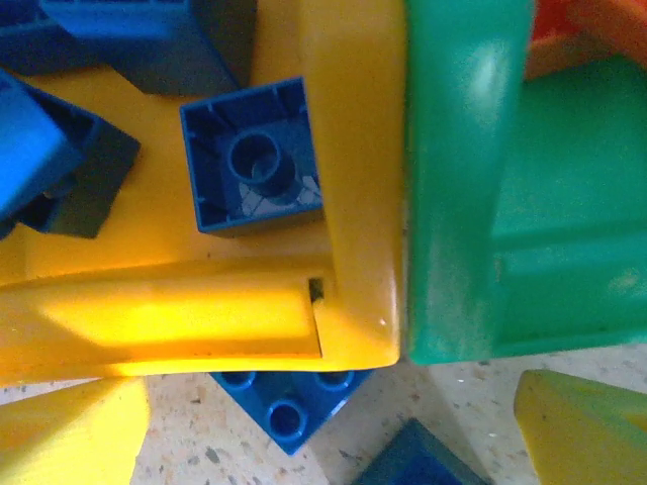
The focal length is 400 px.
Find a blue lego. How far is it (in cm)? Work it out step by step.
Location: (248, 138)
Edge pixels: (240, 91), (262, 229)
Size in the image = √((262 − 240)² + (229 − 91)²) = 140 px
Physical size ≈ 3.3 cm
Distance = focal length × physical size / size in the image = 400 × 3.3 / 140 = 9.4 cm
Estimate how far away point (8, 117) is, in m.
0.072
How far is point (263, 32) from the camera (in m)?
0.111
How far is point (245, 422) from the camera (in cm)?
11.4
